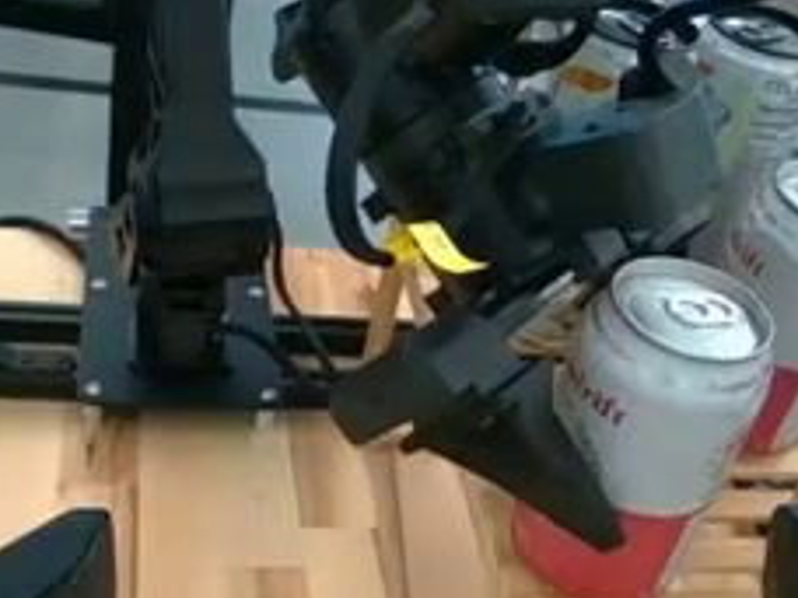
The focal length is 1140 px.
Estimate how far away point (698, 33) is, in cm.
48.2
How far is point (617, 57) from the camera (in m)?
0.456
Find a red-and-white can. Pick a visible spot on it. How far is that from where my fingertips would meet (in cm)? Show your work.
Where the fingertips would meet: pixel (457, 542), depth ≈ 10.9 cm
Red-and-white can: pixel (663, 375), depth ≈ 35.4 cm
Ahead = object depth - fingertip depth = 35.4 - 10.9 = 24.5 cm
Right of the fingertips ≈ 8.8 cm
Down from the fingertips ≈ -1.0 cm
Total distance = √(ahead² + right² + down²) = √(24.5² + 8.8² + (-1.0)²) = 26.1 cm
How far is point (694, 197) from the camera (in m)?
0.366
